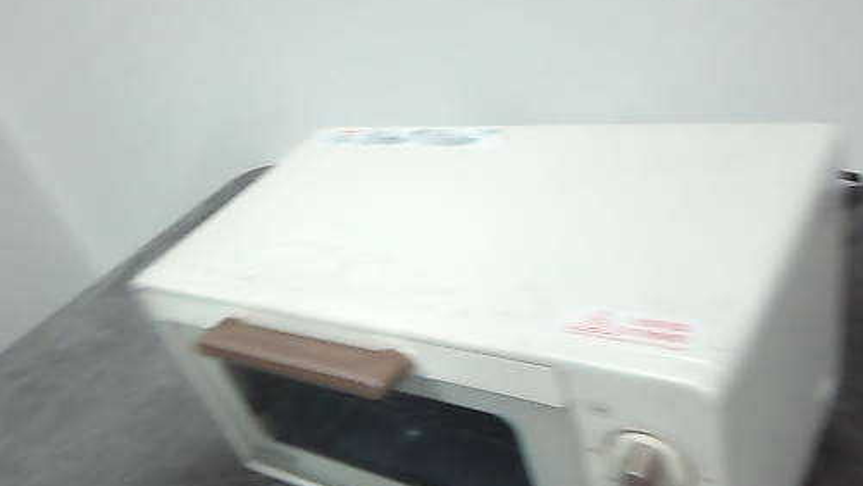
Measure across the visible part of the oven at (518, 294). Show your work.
True span ≈ 40.1 cm
Edge pixels: (236, 195), (830, 405)
Apparent span = √((830 - 236)² + (405 - 195)²) = 630 px
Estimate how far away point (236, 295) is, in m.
0.437
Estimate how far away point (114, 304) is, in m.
0.928
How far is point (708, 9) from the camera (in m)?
0.658
